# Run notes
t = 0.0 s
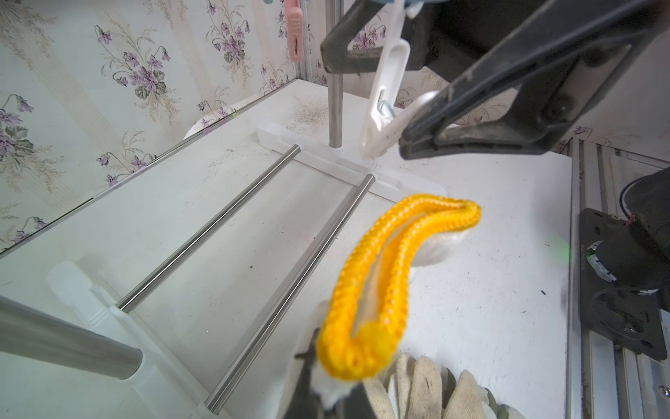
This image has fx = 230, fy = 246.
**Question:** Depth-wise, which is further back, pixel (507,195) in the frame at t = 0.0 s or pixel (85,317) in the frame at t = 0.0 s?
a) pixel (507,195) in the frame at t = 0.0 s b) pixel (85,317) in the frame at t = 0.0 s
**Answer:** a

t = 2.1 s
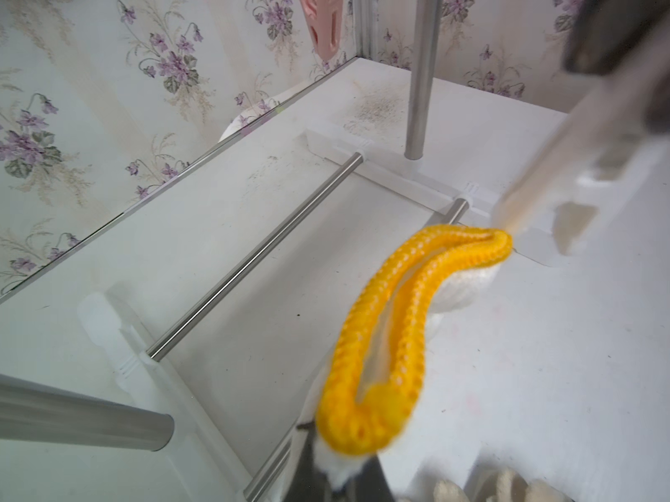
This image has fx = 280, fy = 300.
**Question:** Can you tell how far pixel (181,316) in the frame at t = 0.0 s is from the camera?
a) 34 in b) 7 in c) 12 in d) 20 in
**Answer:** c

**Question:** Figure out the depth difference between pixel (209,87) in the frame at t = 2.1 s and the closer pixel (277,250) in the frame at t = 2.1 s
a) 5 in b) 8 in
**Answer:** a

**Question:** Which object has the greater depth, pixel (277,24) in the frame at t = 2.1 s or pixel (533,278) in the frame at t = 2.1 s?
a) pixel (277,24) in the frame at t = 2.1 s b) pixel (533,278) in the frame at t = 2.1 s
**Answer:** a

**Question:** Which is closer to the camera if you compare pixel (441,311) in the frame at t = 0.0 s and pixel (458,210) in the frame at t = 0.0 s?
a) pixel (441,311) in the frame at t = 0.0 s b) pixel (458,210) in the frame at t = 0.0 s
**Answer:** b

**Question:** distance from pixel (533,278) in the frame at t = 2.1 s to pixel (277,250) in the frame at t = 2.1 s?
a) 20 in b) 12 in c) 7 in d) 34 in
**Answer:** b

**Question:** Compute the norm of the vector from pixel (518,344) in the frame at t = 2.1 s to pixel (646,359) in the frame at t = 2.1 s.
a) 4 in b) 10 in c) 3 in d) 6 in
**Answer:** a

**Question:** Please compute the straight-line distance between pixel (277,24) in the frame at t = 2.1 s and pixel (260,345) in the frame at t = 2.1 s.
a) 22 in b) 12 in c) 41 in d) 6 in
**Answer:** a

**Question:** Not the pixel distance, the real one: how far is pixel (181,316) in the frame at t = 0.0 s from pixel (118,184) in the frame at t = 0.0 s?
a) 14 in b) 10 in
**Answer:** a

